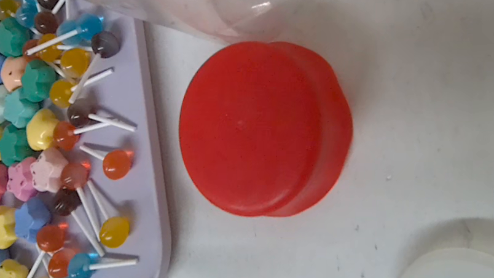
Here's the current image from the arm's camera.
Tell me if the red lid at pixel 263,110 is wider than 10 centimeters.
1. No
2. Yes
1
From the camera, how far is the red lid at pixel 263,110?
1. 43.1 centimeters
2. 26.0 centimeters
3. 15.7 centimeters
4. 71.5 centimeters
3
